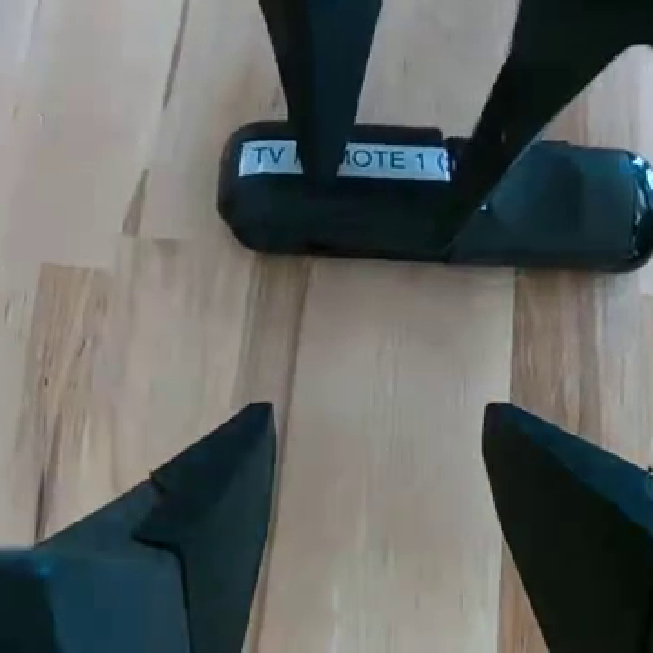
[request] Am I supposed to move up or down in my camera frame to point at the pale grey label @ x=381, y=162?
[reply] Up.
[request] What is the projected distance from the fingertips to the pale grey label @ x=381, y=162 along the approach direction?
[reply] About 92 mm.
